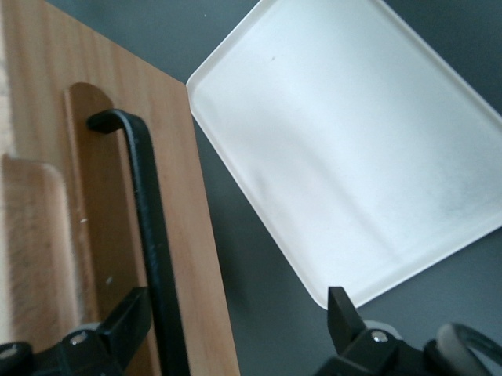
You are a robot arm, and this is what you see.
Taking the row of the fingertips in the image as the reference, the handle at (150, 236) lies above it.
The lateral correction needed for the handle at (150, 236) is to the left.
